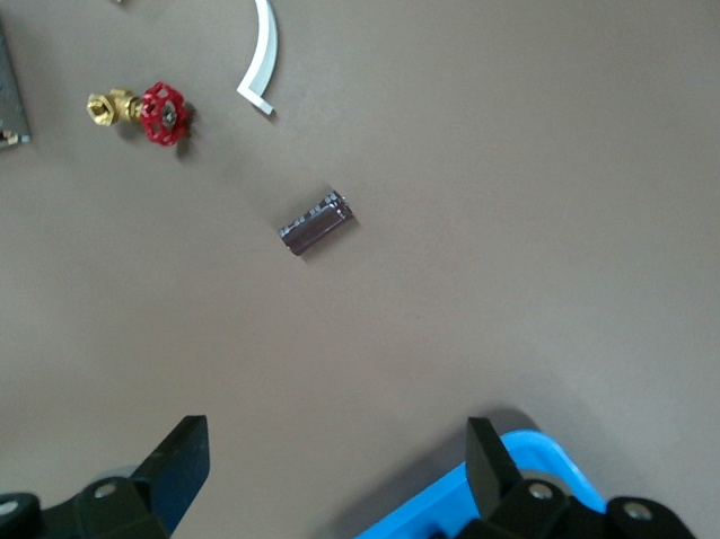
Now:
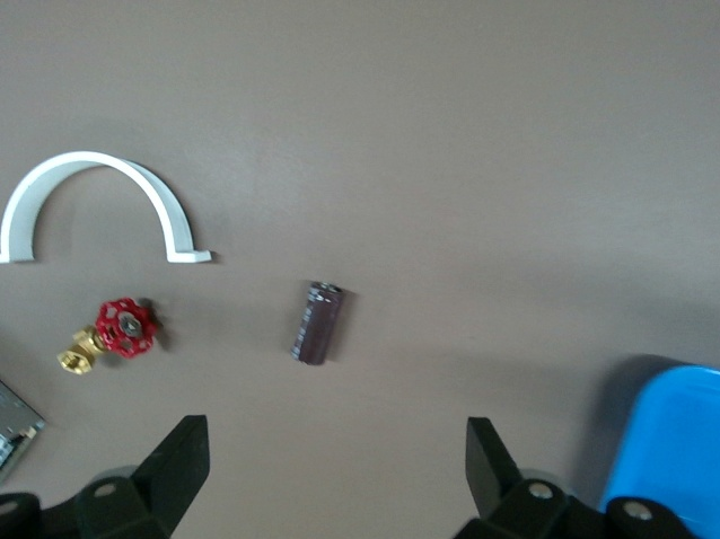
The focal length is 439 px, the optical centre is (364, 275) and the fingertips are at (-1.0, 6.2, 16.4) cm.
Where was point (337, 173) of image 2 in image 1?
[413, 125]
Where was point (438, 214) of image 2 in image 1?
[461, 211]
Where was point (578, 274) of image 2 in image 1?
[522, 325]
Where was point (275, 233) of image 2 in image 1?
[333, 134]
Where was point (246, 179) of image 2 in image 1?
[341, 76]
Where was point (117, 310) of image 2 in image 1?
[167, 96]
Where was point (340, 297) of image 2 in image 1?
[348, 216]
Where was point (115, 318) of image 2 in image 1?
[163, 100]
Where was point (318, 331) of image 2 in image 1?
[314, 229]
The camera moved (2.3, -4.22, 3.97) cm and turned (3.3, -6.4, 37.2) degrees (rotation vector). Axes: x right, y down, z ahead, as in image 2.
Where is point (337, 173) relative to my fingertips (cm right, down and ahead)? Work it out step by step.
In image 1: (413, 125)
Lens distortion: small
Corrected for the turn = (413, 125) rotated by (-3.3, 6.4, -37.2) degrees = (366, 136)
Shift in y = 136 - 173 = -37 px
Pixels from centre = 136 - 275 = -139 px
Depth = (focal length × move down - pixels from centre × move ahead) / shift = (439 × (-4.22) - (-139) × 3.97) / (-37) = (-1852.58 - (-551.83)) / (-37) = -1300.75 / (-37) = 35.2 cm
Right of the camera = (x - centre x) × depth / focal length = (337 - 364) × 35.2 / 439 = -2.2 cm
Down from the camera = (y - centre y) × depth / focal length = (173 - 275) × 35.2 / 439 = -8.2 cm
Offset = (right, down, depth) - fingertips = (-2.2, -8.2, 35.2) - (-1.0, 6.2, 16.4) = (-1.2, -14.4, 18.8) cm
Would closing now pinch that exact spot? no
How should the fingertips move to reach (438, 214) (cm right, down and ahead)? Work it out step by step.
In image 1: (461, 211)
Lens distortion: small
Corrected for the turn = (461, 211) rotated by (-3.3, 6.4, -37.2) degrees = (457, 172)
Shift in y = 172 - 214 = -42 px
Pixels from centre = 172 - 275 = -103 px
Depth = (focal length × move down - pixels from centre × move ahead) / shift = (439 × (-4.22) - (-103) × 3.97) / (-42) = (-1852.58 - (-408.91)) / (-42) = -1443.67 / (-42) = 34.4 cm
Right of the camera = (x - centre x) × depth / focal length = (438 - 364) × 34.4 / 439 = 5.8 cm
Down from the camera = (y - centre y) × depth / focal length = (214 - 275) × 34.4 / 439 = -4.8 cm
Offset = (right, down, depth) - fingertips = (5.8, -4.8, 34.4) - (-1.0, 6.2, 16.4) = (6.8, -11.0, 18.0) cm
Would closing now pinch that exact spot? no
